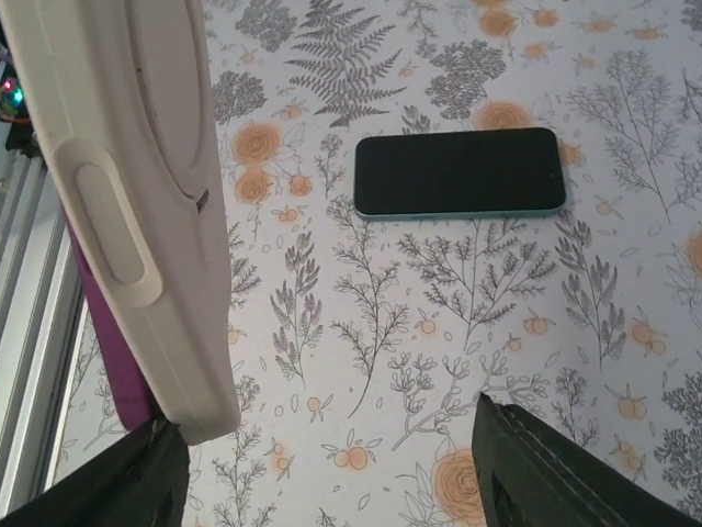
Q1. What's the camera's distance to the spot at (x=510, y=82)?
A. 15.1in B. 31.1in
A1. A

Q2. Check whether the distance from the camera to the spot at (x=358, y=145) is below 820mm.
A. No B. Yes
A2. B

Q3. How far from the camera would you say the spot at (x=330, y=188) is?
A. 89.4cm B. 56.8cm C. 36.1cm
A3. C

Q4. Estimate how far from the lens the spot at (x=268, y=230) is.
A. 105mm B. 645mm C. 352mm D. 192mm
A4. C

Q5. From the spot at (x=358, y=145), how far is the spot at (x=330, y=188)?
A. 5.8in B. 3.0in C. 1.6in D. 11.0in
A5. C

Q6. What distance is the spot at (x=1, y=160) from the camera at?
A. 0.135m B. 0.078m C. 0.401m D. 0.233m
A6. C

